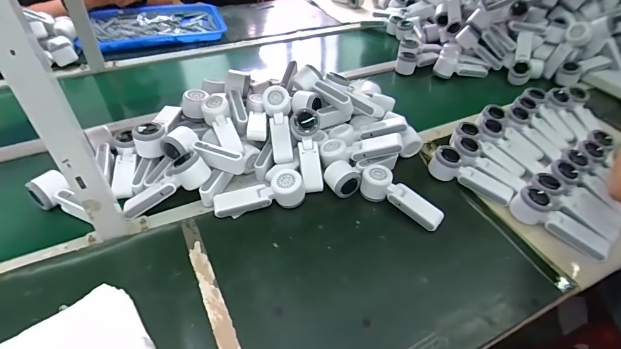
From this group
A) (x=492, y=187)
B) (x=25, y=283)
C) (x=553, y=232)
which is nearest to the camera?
(x=25, y=283)

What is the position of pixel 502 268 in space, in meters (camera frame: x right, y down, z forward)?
(0.327, 0.161, 0.611)

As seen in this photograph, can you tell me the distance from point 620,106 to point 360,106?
2.370ft

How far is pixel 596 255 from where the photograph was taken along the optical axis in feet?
2.02

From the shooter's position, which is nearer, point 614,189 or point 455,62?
point 614,189

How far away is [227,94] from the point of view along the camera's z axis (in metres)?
0.81

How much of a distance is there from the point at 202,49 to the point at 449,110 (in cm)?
87.5

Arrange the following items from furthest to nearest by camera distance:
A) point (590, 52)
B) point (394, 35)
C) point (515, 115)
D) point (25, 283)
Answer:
point (394, 35), point (590, 52), point (515, 115), point (25, 283)

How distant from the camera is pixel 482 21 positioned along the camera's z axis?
1.08 metres

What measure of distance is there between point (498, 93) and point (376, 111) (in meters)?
0.59

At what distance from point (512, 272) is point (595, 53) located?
0.81 metres

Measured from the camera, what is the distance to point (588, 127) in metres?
0.83

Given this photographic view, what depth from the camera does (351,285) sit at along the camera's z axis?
0.58 m

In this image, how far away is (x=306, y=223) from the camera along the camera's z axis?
660 millimetres

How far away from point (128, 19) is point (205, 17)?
10.39 inches

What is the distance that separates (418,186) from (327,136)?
22.5cm

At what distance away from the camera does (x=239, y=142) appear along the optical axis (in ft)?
2.32

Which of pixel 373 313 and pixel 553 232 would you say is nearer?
pixel 373 313

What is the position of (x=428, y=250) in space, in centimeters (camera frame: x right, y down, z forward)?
(21.0, 13.5, 63.7)

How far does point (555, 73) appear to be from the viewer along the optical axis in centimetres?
105.0

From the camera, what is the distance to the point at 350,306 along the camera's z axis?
55.1 centimetres

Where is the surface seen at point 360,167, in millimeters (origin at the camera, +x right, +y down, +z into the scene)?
(100, -13, 714)
